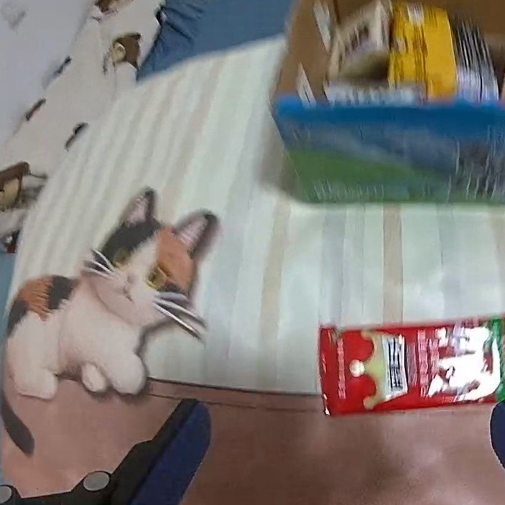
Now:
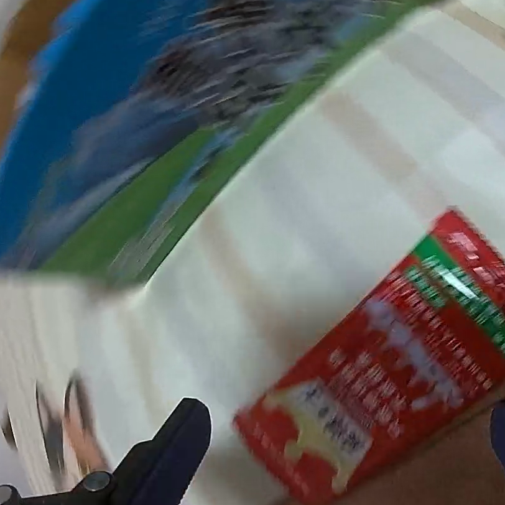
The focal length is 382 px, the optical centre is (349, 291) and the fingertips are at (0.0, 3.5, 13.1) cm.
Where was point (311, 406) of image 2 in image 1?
[389, 350]
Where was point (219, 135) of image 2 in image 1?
[442, 184]
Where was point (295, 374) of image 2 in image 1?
[394, 329]
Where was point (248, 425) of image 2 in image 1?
[339, 337]
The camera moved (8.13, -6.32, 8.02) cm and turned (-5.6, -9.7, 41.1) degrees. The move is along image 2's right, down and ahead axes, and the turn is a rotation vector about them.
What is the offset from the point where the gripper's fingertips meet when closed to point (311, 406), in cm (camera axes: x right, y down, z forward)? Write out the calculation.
Match in image 1: (389, 350)
Lens distortion: small
Without the rotation = (389, 350) rotated by (5.6, 9.7, -41.1) degrees = (468, 252)
Parallax in x = 468 − 311 = 157 px
Pixels from centre = 468 − 349 = 119 px
Depth = (focal length × move right − pixels from centre × move ahead) ÷ parallax = (382 × 8.13 − 119 × 8.02) ÷ 157 = (3105.66 − 954.38) ÷ 157 = 2151.28 ÷ 157 = 13.7 cm
Right of the camera = (x − centre x) × depth ÷ focal length = (311 − 349) × 13.7 ÷ 382 = -1.4 cm
Down from the camera = (y − centre y) × depth ÷ focal length = (406 − 291) × 13.7 ÷ 382 = 4.1 cm
Offset = (right, down, depth) − fingertips = (-1.4, 4.1, 13.7) − (0.0, 3.5, 13.1) = (-1.4, 0.6, 0.6) cm
Is that point where the fingertips would close? maybe
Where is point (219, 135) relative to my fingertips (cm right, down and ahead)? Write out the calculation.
Match in image 1: (442, 184)
Lens distortion: too large to triangulate
Depth ≈ 14.4 cm
Right of the camera ≈ -5.5 cm
Down from the camera ≈ -6.6 cm
Offset = (right, down, depth) − fingertips = (-5.5, -6.6, 14.4) − (0.0, 3.5, 13.1) = (-5.5, -10.1, 1.3) cm
Is that point where the fingertips would close? no
